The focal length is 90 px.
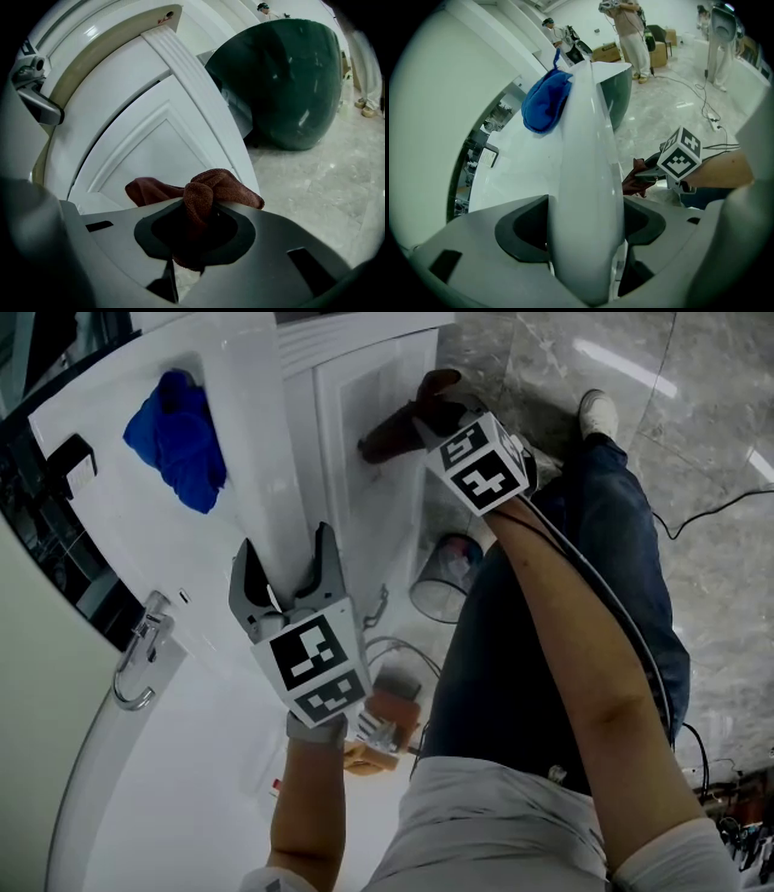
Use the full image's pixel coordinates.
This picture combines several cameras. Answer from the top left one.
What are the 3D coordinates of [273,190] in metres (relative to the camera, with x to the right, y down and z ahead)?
(0.463, 0.221, 0.415)

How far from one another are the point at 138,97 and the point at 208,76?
117 mm

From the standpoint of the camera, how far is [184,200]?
0.289ft

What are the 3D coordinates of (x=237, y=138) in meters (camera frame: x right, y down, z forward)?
(0.091, -0.031, 0.183)

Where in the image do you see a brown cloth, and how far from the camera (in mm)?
(204, 189), 89 mm

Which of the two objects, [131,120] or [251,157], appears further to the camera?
[251,157]

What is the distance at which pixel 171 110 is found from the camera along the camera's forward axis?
12.7 centimetres

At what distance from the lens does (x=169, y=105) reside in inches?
4.87

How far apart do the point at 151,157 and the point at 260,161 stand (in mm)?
769

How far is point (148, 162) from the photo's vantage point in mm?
143

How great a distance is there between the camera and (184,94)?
12.5cm

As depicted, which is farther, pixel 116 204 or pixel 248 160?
pixel 248 160

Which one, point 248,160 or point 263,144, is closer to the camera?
point 248,160

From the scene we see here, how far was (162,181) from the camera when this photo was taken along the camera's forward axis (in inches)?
6.37

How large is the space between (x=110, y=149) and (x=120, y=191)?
82mm

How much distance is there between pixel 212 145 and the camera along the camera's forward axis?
0.170 meters

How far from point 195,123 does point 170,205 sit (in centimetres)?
12.3

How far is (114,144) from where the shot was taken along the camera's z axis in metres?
0.110
